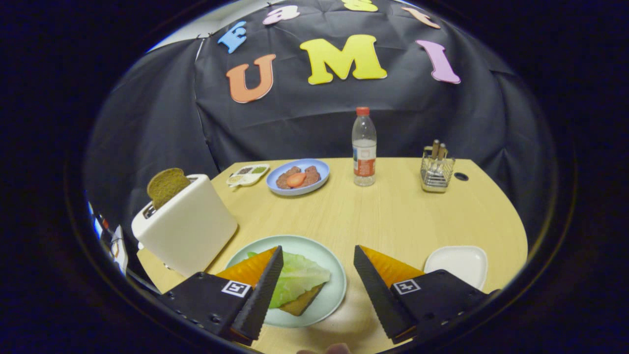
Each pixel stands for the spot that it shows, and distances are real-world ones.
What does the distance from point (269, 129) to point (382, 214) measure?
719 millimetres

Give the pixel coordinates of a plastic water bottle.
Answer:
[364,147]

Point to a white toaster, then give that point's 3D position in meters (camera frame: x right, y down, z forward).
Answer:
[189, 226], at (-0.239, 0.098, 0.203)

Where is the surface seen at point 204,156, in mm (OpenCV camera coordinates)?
(-752, -177, 827)

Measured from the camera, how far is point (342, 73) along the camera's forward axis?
1.802 ft

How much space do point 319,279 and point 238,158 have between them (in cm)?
94.5

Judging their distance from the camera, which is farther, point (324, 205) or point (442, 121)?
point (442, 121)

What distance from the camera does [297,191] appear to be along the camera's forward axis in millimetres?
429

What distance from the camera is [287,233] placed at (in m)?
0.318

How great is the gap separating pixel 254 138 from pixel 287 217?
25.44 inches

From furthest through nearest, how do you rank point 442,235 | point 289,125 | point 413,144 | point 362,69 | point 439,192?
point 289,125 → point 413,144 → point 362,69 → point 439,192 → point 442,235

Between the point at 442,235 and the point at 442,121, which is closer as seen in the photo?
the point at 442,235

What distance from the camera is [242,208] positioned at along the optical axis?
0.432 meters

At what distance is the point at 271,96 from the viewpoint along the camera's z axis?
67.3cm

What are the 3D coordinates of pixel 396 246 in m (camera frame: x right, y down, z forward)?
(0.140, 0.136, 0.237)

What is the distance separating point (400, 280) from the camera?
0.072m

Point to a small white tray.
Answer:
(459, 263)

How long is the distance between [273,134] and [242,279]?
0.810m

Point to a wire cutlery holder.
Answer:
(437,168)

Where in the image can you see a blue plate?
(319,183)

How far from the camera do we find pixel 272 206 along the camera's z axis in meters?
0.423

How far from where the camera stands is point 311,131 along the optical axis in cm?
73.6

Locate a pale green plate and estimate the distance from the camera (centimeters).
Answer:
[337,286], 17.6 centimeters
